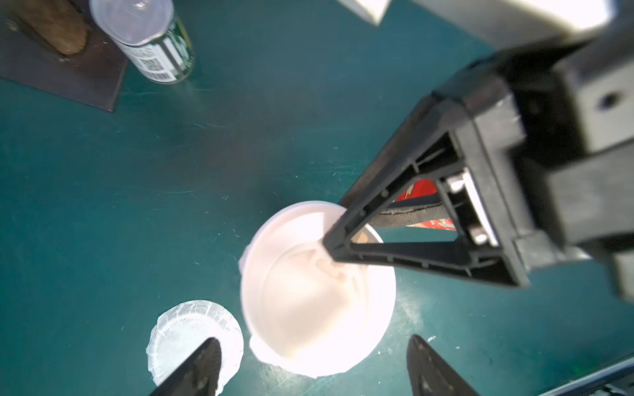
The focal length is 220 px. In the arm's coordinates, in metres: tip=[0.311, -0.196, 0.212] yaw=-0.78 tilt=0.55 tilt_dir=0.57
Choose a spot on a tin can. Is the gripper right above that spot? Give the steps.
Tin can: pixel (154, 44)
Spot straight below the gripper: (307, 319)
Gap right in the image ≈ -0.144 m
Gap up in the image ≈ 0.221 m
Image right, in the arm's axes = (cos(yaw), sin(yaw)) = (cos(-0.78), sin(-0.78)) = (0.711, -0.703)
Image up, in the arm's axes = (-sin(yaw), cos(yaw)) = (0.703, 0.711)
Move = gap right × image right + gap up × image up = -0.144 × (0.711, -0.703) + 0.221 × (0.703, 0.711) = (0.053, 0.258) m
Target = tip + move = (0.311, -0.196) + (0.053, 0.258) = (0.364, 0.062) m
Length of the move = √(0.053² + 0.258²) = 0.263 m
Lined up (within 0.02 m)? 0.263 ≥ 0.02, so no
